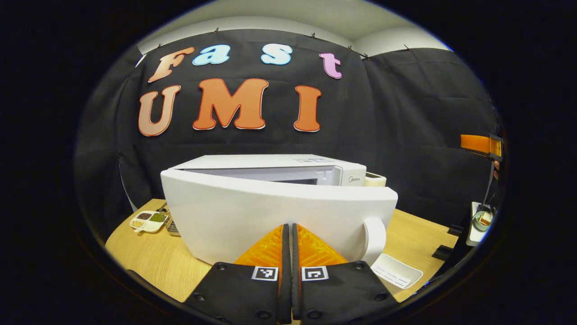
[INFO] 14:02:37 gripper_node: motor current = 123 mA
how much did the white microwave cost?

i can't tell the microwave's price from a photo.

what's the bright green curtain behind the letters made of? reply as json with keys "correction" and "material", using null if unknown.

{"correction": "the curtain is black, not bright green", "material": null}

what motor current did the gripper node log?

the gripper node logged a motor current of 123 mA.

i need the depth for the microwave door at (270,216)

About 15.5 cm

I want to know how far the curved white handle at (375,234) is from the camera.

About 12.0 cm

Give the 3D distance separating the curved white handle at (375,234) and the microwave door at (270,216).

About 12.3 cm

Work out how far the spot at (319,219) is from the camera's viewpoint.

About 15.0 cm

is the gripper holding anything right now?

nothing that can be seen

